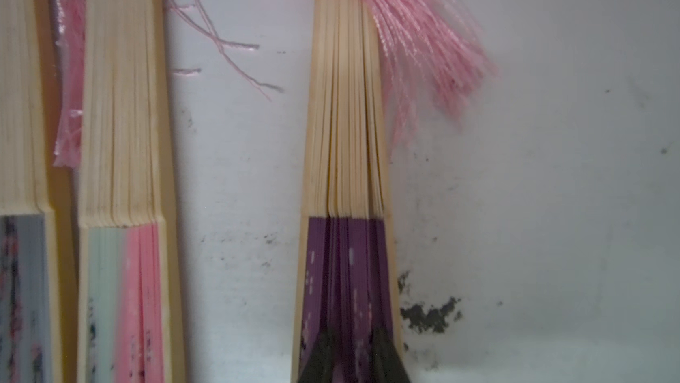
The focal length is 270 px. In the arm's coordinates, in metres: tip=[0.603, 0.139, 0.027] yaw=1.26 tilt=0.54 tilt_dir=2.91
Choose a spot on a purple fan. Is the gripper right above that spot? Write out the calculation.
Purple fan: pixel (344, 274)
Where the gripper would land: (353, 342)
Offset right in the image: about -0.003 m
Offset up in the image: about 0.023 m
Image right, in the arm's axes = (cos(yaw), sin(yaw)) = (cos(1.26), sin(1.26)) = (0.306, 0.952)
Image up, in the arm's axes = (-sin(yaw), cos(yaw)) = (-0.952, 0.306)
Move = offset right * image right + offset up * image up = -0.003 * (0.306, 0.952) + 0.023 * (-0.952, 0.306) = (-0.023, 0.004) m
Target = tip + move = (0.603, 0.139) + (-0.023, 0.004) = (0.580, 0.143) m
Length of the move = sqrt((-0.023)^2 + 0.004^2) = 0.023 m
Lined up (within 0.02 m)? 0.023 >= 0.02, so no
